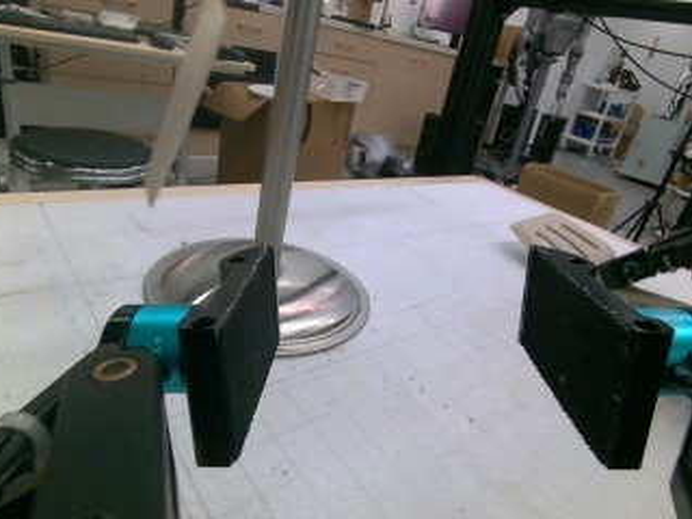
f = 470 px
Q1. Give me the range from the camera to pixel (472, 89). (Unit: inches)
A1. 56.4 in

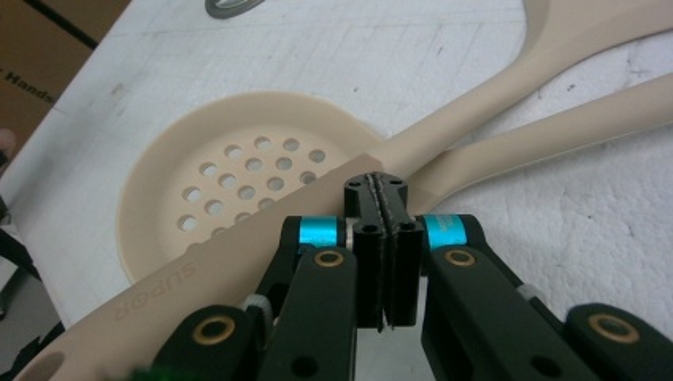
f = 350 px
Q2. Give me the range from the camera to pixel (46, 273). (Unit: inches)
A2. 10.6 in

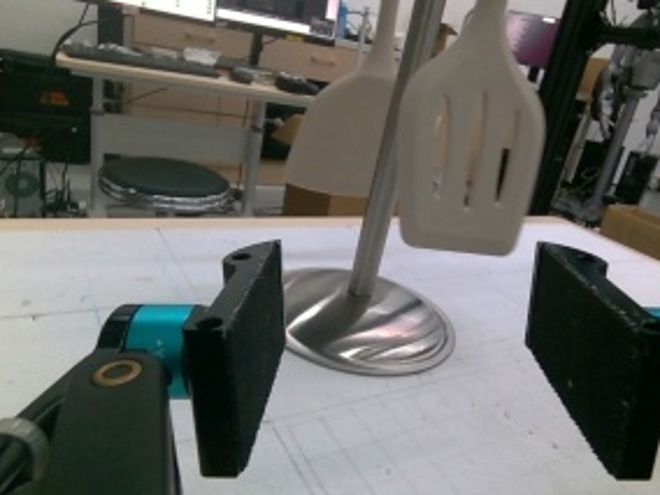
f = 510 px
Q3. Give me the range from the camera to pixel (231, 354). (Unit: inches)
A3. 2.8 in

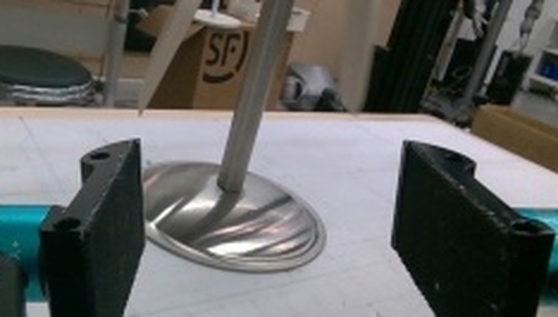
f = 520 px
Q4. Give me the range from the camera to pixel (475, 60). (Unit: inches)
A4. 135.0 in

